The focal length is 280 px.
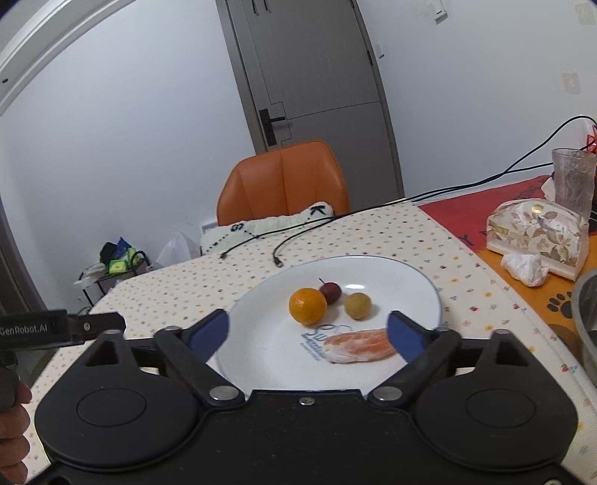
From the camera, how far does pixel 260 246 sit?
21.06 inches

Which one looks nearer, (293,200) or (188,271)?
(188,271)

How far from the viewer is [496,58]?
1.815 feet

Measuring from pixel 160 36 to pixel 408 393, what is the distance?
2099 mm

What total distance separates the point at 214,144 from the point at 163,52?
77.5 cm

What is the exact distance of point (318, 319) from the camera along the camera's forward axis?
10.38 inches

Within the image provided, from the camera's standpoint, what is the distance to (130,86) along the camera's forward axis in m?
1.352

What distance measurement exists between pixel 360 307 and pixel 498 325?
135 mm

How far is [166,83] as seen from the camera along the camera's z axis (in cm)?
138.8

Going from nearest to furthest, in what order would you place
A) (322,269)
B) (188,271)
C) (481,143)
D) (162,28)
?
(322,269), (188,271), (481,143), (162,28)

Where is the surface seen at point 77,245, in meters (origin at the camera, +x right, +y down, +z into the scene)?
(-1.869, -0.008, 1.703)

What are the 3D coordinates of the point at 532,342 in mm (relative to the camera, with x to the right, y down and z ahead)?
(189, 81, 167)

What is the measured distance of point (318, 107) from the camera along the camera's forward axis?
60.79 inches

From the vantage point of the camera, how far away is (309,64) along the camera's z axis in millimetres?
1436

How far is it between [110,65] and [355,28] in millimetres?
1681

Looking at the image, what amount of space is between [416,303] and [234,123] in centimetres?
163.3

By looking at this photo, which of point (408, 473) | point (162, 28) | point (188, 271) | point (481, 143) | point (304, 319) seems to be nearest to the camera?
point (408, 473)

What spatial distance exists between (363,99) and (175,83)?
1.202 meters

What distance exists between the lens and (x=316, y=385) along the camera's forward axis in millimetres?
206

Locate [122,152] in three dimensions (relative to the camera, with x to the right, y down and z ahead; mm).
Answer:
(-1258, -641, 1514)

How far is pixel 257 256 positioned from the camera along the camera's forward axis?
496 millimetres

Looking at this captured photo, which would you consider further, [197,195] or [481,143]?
[197,195]

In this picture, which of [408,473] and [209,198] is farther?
[209,198]
